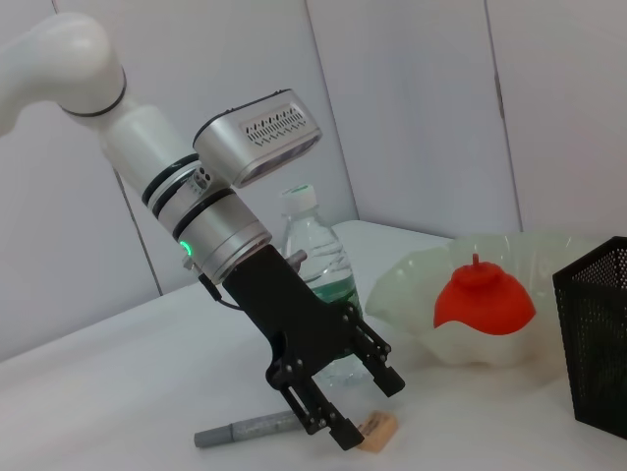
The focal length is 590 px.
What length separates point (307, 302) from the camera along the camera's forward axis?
1.369ft

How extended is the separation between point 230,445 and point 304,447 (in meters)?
0.066

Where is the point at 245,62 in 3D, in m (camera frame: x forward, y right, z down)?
(0.932, -0.106, -0.270)

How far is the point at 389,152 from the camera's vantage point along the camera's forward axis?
89.3 centimetres

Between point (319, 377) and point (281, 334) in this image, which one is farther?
point (319, 377)

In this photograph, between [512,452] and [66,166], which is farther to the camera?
[66,166]

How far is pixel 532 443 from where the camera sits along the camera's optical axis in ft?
1.311

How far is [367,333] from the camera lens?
0.436 meters

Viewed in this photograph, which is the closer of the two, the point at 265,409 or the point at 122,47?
the point at 265,409

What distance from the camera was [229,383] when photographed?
0.584m

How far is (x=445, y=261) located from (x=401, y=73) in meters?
0.304

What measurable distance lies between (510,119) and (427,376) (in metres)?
0.310

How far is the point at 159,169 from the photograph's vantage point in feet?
1.390

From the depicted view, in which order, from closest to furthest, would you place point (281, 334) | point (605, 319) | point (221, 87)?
point (605, 319) < point (281, 334) < point (221, 87)

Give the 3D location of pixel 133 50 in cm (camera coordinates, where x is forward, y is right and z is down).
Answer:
(85.4, -25.5, -26.2)

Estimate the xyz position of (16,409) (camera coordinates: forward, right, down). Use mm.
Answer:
(655, -322, 189)

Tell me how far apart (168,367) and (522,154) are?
17.82 inches

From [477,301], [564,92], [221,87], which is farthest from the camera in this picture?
[221,87]

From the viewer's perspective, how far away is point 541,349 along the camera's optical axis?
0.483 meters

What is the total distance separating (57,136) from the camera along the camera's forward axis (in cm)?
82.9

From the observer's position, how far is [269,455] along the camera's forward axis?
0.459 m

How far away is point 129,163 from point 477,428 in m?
0.313

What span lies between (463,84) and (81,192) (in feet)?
1.776
